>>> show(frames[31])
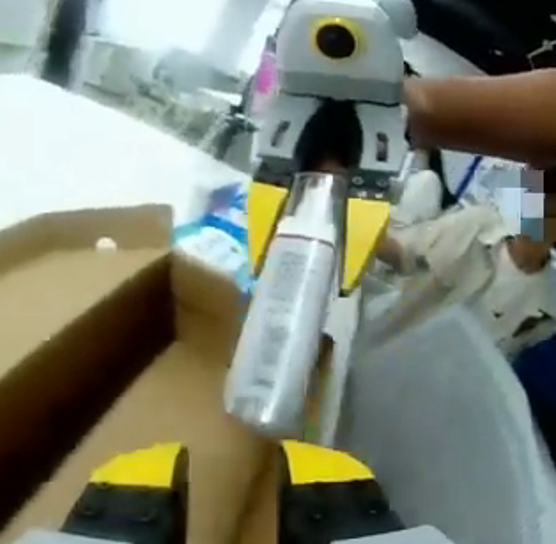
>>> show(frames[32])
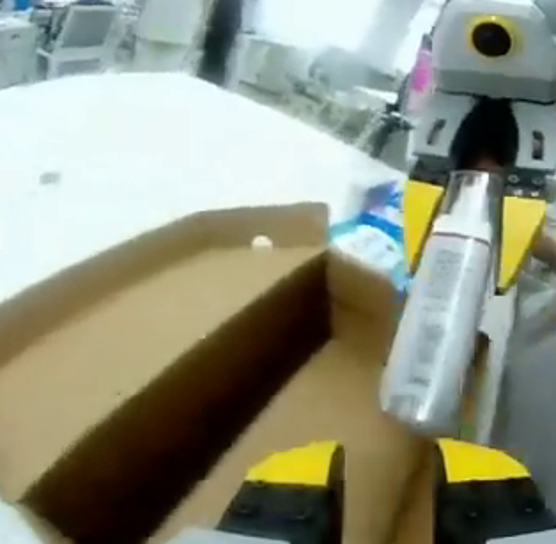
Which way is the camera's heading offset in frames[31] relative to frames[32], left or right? right
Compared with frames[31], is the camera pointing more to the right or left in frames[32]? left
